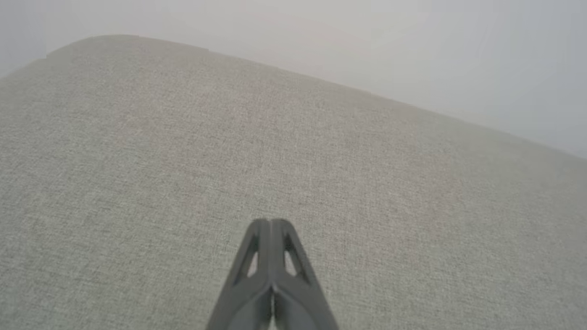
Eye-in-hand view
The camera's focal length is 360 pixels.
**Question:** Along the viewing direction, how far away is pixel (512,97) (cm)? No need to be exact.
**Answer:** Depth: 69 cm.

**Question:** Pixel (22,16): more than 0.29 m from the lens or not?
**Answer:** yes

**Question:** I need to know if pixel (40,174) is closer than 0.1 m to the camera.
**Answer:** no

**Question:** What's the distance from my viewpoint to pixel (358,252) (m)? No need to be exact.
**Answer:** The camera is 0.26 m from pixel (358,252).

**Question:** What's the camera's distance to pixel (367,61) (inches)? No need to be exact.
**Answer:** Depth: 26 in.

